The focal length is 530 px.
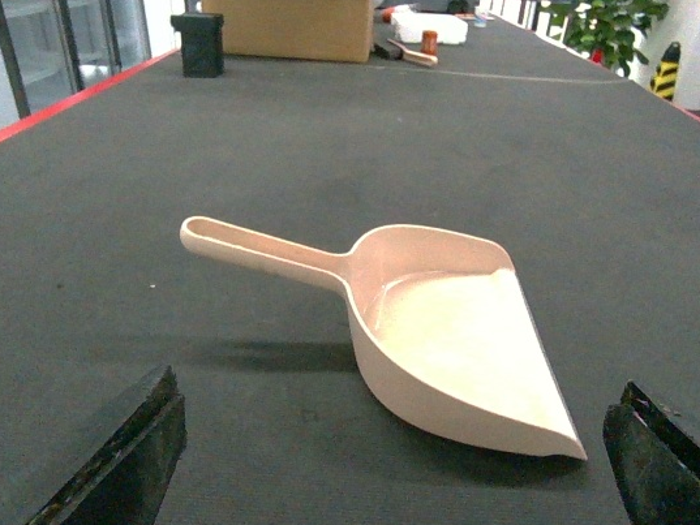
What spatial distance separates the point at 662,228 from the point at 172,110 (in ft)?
2.768

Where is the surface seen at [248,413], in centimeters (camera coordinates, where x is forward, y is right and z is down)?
(35.8, -7.0, 10.4)

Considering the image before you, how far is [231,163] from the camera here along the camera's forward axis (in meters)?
0.764

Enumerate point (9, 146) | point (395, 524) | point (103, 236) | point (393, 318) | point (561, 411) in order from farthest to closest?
point (9, 146) > point (103, 236) > point (393, 318) > point (561, 411) > point (395, 524)

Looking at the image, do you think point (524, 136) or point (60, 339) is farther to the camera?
point (524, 136)

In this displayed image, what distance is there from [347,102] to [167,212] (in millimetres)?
586

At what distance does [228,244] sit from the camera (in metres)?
0.369

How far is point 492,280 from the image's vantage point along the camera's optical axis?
19.78 inches

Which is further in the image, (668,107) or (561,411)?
(668,107)

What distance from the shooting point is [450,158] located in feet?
2.714

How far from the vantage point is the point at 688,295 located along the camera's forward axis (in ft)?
1.657

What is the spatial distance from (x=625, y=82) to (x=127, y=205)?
1.338 meters

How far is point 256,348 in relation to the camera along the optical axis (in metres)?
0.416

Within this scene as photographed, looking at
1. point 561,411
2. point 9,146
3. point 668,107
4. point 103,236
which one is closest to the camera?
point 561,411

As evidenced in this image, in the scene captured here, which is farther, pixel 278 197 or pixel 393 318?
pixel 278 197

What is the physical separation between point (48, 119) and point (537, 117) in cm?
91.8

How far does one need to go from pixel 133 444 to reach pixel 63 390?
0.339m

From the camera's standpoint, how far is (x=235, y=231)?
38.7 centimetres

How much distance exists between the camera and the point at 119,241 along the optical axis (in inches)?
21.80

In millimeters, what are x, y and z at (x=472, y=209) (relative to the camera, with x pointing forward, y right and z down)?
(665, 156, -69)

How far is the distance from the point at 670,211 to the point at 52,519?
30.80 inches

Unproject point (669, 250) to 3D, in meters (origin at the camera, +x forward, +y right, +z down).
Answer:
(0.587, 0.365, -0.014)

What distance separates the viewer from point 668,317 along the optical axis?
18.61 inches
